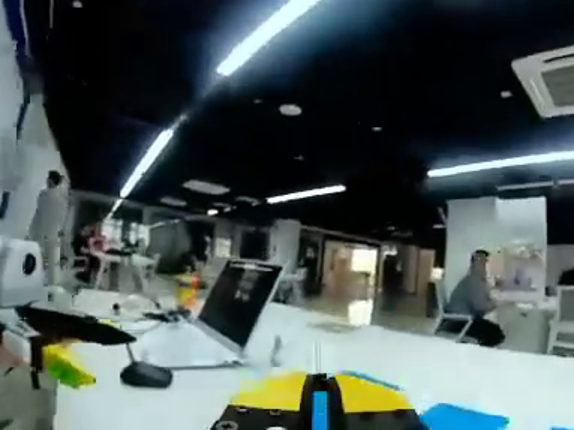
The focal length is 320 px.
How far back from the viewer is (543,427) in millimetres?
290

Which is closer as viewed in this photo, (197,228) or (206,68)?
(206,68)

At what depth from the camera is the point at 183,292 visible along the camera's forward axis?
3.750ft

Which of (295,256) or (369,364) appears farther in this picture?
(295,256)

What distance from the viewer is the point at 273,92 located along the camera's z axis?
305.3 cm

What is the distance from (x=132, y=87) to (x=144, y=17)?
1.27m

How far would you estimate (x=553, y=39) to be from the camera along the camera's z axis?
133.2 cm

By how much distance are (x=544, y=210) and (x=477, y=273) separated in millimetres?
1658

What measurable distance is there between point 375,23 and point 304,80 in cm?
99.9

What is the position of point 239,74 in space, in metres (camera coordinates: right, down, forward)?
(-0.483, -1.353, 2.824)

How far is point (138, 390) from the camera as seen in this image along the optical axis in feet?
1.41

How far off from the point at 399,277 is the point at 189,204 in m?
3.79

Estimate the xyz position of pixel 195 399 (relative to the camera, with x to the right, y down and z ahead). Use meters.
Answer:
(-0.158, 0.300, 0.445)

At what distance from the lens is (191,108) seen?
3570 mm

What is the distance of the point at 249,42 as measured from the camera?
2.18 metres

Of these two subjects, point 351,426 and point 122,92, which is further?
point 122,92

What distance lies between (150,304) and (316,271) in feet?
13.15

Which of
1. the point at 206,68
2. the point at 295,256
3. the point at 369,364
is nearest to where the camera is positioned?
the point at 369,364

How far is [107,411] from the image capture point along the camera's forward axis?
33.1 centimetres

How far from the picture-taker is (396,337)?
1.08 metres

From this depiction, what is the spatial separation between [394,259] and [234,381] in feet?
15.12

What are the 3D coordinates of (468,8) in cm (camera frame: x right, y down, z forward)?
(110.8, -134.8, 145.8)

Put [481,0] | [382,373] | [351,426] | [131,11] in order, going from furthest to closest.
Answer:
[131,11]
[481,0]
[382,373]
[351,426]
